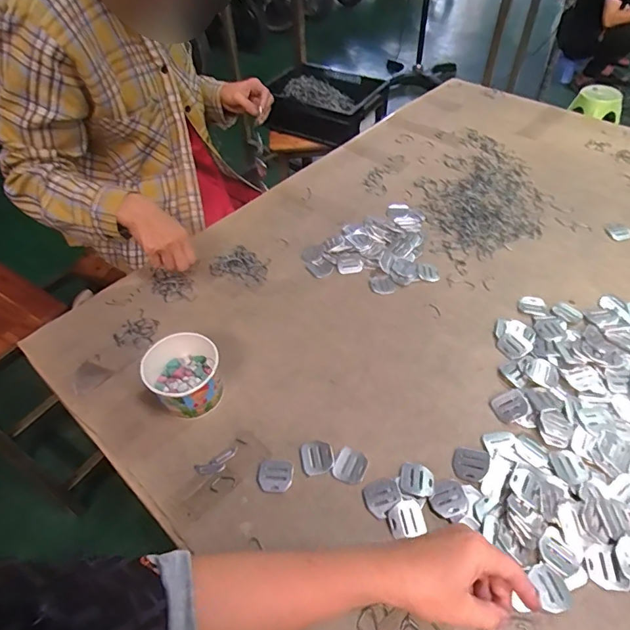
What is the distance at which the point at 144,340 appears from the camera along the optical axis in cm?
68.5

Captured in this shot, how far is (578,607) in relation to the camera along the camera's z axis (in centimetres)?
43.2

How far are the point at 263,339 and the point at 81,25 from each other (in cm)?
56.2

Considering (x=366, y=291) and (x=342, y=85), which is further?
(x=342, y=85)

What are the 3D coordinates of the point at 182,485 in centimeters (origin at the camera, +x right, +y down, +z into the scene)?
(-15.7, 20.2, 53.1)

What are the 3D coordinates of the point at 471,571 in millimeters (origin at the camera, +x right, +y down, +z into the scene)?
(119, 195, 341)

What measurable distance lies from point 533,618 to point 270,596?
25.9cm

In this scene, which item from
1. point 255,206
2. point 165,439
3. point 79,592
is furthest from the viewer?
point 255,206

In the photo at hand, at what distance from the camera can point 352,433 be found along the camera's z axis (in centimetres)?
55.6

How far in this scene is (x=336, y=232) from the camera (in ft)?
2.764

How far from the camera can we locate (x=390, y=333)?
2.153ft

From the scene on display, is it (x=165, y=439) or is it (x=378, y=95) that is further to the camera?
(x=378, y=95)

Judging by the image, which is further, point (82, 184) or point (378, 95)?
point (378, 95)

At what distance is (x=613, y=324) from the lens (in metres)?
0.651

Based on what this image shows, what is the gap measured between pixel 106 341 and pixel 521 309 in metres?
0.633

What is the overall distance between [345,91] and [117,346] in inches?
46.64

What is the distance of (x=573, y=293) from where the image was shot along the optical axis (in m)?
0.706

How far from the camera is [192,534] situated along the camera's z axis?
494mm

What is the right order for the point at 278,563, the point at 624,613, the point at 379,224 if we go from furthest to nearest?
1. the point at 379,224
2. the point at 624,613
3. the point at 278,563

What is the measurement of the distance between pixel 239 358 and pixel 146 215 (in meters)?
0.257

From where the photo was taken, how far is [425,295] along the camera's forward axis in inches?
28.12

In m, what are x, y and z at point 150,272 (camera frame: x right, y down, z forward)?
(-0.281, -0.073, 0.767)

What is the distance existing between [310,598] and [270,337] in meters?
0.379
